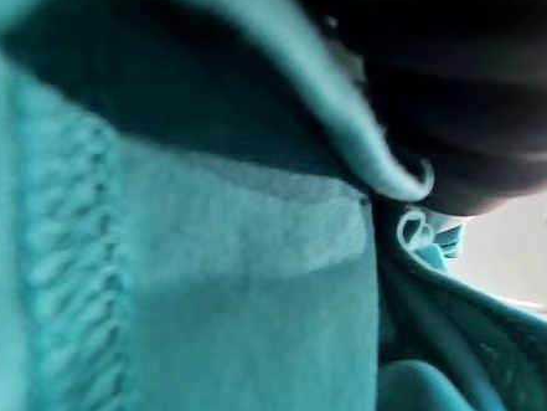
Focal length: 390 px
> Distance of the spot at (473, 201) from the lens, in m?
approx. 0.083m
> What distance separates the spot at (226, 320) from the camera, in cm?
approx. 6.2cm
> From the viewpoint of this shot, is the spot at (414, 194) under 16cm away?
yes
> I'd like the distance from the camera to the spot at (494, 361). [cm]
approx. 7.5cm
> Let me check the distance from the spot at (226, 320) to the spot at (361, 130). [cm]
approx. 4.0cm
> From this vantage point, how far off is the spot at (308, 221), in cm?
approx. 7.6cm
